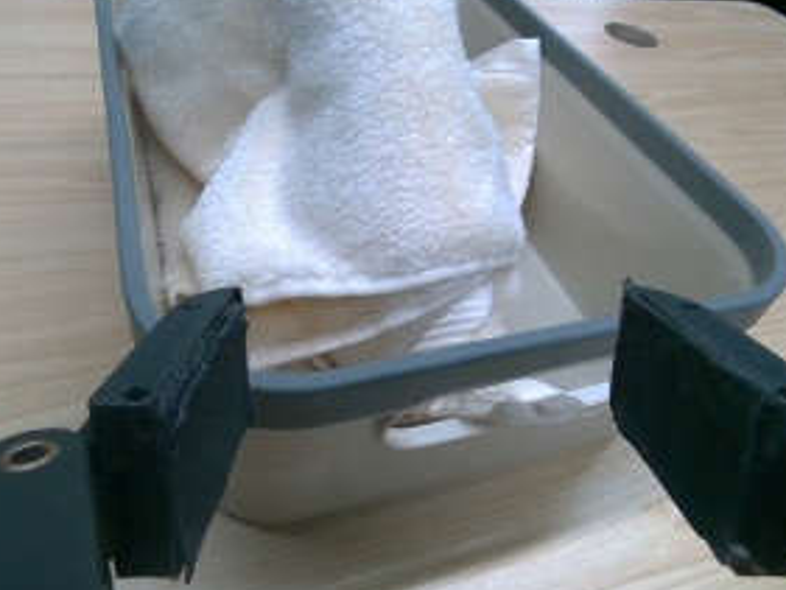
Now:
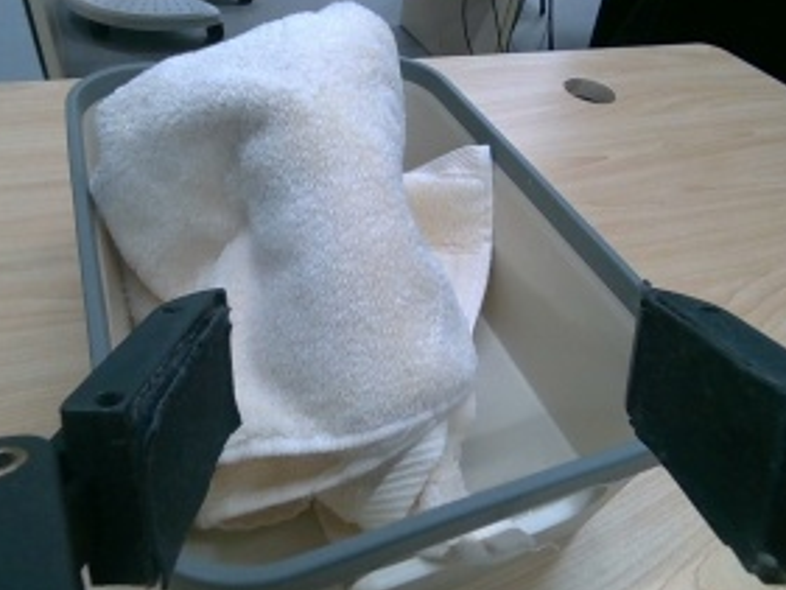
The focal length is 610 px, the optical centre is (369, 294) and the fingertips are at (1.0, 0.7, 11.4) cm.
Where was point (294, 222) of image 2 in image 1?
[340, 52]
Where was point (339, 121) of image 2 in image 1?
out of view
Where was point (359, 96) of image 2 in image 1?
out of view
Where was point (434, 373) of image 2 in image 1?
[487, 219]
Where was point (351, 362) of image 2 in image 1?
[396, 198]
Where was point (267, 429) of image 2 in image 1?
[298, 269]
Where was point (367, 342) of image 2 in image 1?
[416, 177]
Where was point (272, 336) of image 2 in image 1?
[309, 177]
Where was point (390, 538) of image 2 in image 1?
[438, 363]
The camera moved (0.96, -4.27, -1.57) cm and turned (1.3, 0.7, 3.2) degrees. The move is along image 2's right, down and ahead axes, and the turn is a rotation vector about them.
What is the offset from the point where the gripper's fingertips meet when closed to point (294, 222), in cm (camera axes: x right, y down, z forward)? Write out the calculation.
Match in image 1: (340, 52)
Lens distortion: small
Corrected for the turn = (340, 52) rotated by (-1.3, -0.7, -3.2) degrees = (320, 70)
Shift in y = 70 - 222 = -152 px
Pixels from centre = 70 - 294 = -224 px
Depth = (focal length × move down - pixels from centre × move ahead) / shift = (610 × (-4.27) - (-224) × (-1.57)) / (-152) = (-2604.7 - 351.68) / (-152) = -2956.38 / (-152) = 19.4 cm
Right of the camera = (x - centre x) × depth / focal length = (294 - 369) × 19.4 / 610 = -2.4 cm
Down from the camera = (y - centre y) × depth / focal length = (222 - 294) × 19.4 / 610 = -2.3 cm
Offset = (right, down, depth) - fingertips = (-2.4, -2.3, 19.4) - (1.0, 0.7, 11.4) = (-3.4, -3.0, 8.0) cm
Is that point where the fingertips would close? no
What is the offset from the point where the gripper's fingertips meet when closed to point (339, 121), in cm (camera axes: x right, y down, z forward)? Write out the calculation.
Match in image 1: out of view, so can't triangulate
Depth ≈ 19.7 cm
Right of the camera = (x - centre x) × depth / focal length = (339 - 369) × 19.7 / 610 = -1.0 cm
Down from the camera = (y - centre y) × depth / focal length = (121 - 294) × 19.7 / 610 = -5.6 cm
Offset = (right, down, depth) - fingertips = (-1.0, -5.6, 19.7) - (1.0, 0.7, 11.4) = (-2.0, -6.3, 8.3) cm
Is that point where the fingertips would close? no
